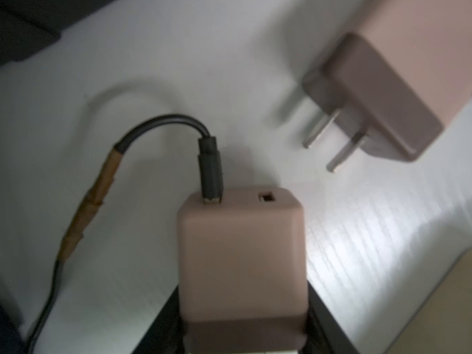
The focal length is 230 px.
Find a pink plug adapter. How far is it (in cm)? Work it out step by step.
Position in the image: (423, 43)
Opposite edges: (346, 29), (453, 118)
Size in pixels = √((453 - 346)² + (118 - 29)²) = 139 px
Actual size ≈ 3.9 cm
Distance from the camera = focal length × actual size / size in pixels = 230 × 3.9 / 139 = 6.5 cm
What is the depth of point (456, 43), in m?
0.063
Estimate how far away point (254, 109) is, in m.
0.084
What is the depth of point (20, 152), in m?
0.082
